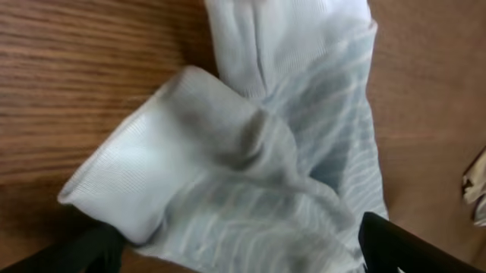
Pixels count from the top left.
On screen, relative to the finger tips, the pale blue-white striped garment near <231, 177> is higher.
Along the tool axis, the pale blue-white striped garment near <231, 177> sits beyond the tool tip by 0.02 meters.
